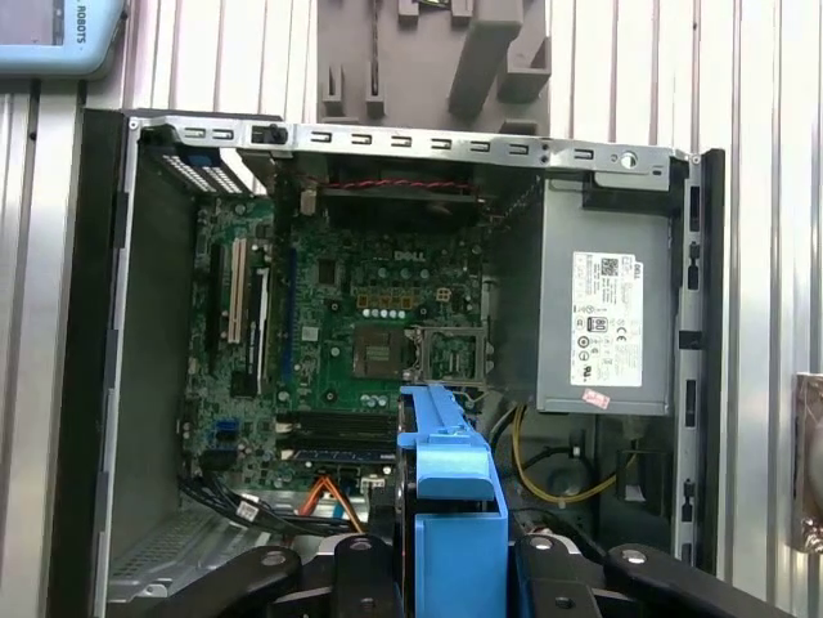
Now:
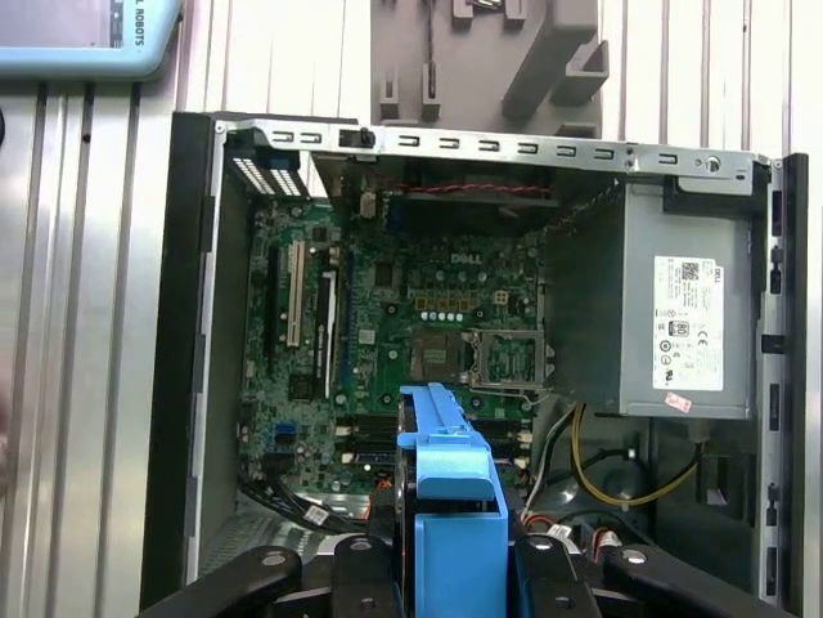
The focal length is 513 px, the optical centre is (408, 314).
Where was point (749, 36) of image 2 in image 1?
[698, 34]
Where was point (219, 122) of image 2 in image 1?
[133, 119]
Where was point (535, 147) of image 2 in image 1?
[449, 142]
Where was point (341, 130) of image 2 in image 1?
[254, 126]
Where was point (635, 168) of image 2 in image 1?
[551, 163]
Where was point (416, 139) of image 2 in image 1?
[328, 135]
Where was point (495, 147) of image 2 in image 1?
[408, 143]
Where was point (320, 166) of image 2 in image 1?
[252, 163]
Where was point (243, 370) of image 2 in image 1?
[187, 367]
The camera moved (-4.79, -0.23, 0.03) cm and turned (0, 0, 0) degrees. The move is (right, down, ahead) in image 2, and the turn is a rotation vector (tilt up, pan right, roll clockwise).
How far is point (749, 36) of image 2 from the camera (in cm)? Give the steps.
Same point in image 1: (698, 34)
Lens distortion: small
Without the rotation = (698, 34) rotated by (0, 0, 0) degrees = (698, 34)
Parallax in x = 698 - 749 = -51 px
Pixels from centre = 698 - 408 = 290 px
Depth = (focal length · move right - pixels from centre · move ahead) / parallax = (513 · (-4.79) - 290 · 0.03) / (-51) = (-2457.27 - 8.7) / (-51) = -2465.97 / (-51) = 48.4 cm
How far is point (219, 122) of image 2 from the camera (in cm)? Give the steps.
Same point in image 1: (133, 119)
Lens distortion: small
Without the rotation = (133, 119) rotated by (0, 0, 0) degrees = (133, 119)
Parallax in x = 133 - 219 = -86 px
Pixels from centre = 133 - 408 = -275 px
Depth = (focal length · move right - pixels from centre · move ahead) / parallax = (513 · (-4.79) - (-275) · 0.03) / (-86) = (-2457.27 - (-8.25)) / (-86) = -2449.02 / (-86) = 28.5 cm
